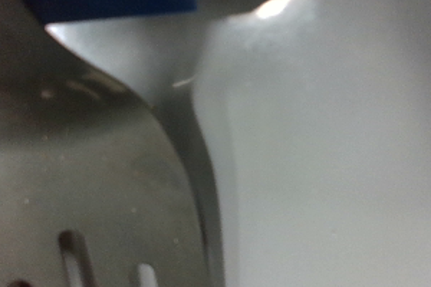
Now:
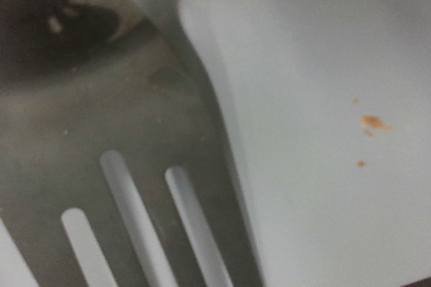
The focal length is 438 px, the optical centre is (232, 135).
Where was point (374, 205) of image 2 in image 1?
out of view
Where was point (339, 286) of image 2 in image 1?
out of view
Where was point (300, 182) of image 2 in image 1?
out of view
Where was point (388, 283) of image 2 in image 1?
out of view
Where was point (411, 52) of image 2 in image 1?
out of view
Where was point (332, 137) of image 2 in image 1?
out of view
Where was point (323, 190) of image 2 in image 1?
out of view
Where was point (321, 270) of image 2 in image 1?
out of view
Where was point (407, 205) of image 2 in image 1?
out of view
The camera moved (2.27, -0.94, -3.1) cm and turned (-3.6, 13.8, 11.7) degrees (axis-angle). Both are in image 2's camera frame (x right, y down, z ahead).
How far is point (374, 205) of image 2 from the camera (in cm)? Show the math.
Match in image 1: out of view, so can't triangulate
Estimated depth ≈ 9.6 cm
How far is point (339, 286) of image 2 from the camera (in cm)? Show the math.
Match in image 1: out of view, so can't triangulate
Estimated depth ≈ 10.4 cm
